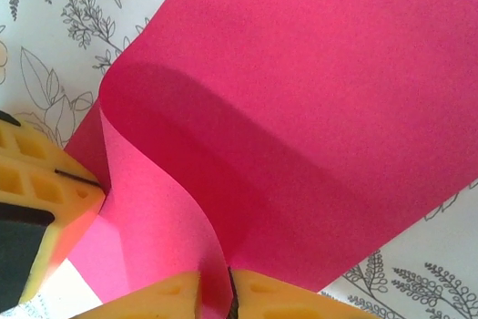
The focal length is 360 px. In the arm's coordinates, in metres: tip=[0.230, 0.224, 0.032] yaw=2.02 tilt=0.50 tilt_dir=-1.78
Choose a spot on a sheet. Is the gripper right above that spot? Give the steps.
Sheet: at (354, 68)
Going straight down, the gripper lands at: (215, 285)
Offset right in the image ≈ 0.030 m
Offset up in the image ≈ 0.056 m
Image right, in the arm's axes = (cos(yaw), sin(yaw)) = (cos(2.02), sin(2.02)) = (-0.434, 0.901)
Image up, in the arm's axes = (-sin(yaw), cos(yaw)) = (-0.901, -0.434)
Move = offset right × image right + offset up × image up = 0.030 × (-0.434, 0.901) + 0.056 × (-0.901, -0.434) = (-0.063, 0.003) m
Goal = tip + move = (0.230, 0.224) + (-0.063, 0.003) = (0.167, 0.227) m
Distance to move = √((-0.063)² + 0.003²) = 0.063 m
Lined up (within 0.02 m)? 0.063 ≥ 0.02, so no
